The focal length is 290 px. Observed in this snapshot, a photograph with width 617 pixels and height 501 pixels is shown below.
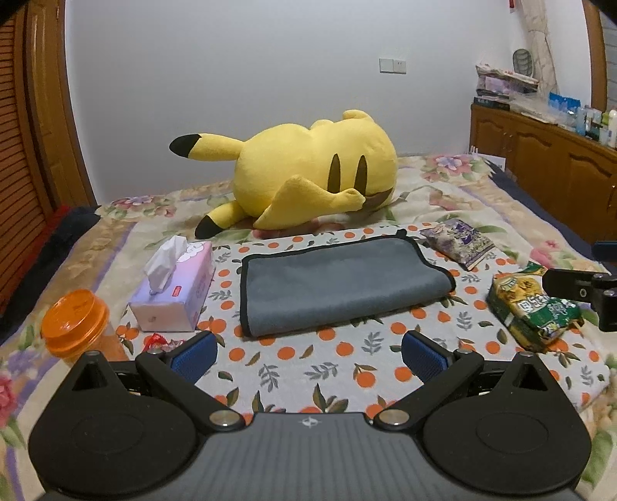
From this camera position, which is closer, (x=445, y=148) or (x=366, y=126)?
(x=366, y=126)

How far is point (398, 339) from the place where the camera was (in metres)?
0.340

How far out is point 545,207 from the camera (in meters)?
1.102

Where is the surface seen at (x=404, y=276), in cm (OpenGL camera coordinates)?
(14.0, -1.3, -41.6)

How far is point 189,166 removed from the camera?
1542mm

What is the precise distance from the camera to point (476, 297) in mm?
384

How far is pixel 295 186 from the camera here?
20.23 inches

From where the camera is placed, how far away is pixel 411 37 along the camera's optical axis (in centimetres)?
123.8

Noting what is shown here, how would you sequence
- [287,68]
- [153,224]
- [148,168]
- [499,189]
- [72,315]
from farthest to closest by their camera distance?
[148,168], [287,68], [499,189], [153,224], [72,315]

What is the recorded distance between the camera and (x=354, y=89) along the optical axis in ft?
4.663

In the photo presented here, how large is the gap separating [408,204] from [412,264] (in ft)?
1.066

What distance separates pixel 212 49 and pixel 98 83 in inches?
29.66

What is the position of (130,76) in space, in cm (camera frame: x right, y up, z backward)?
(-105.3, 111.2, -113.6)

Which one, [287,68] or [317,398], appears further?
[287,68]

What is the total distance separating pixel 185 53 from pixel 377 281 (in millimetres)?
1621

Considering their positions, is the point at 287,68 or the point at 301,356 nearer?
the point at 301,356

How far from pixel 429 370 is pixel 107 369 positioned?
0.406ft

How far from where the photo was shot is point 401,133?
1.605 m

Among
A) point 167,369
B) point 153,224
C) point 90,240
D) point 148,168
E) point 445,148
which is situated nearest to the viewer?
point 167,369

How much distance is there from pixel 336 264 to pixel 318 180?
22.6 centimetres

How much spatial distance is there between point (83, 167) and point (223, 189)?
1.291m

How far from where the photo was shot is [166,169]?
4.989 feet

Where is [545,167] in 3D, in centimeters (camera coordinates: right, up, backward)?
(119.7, 51.4, -103.6)
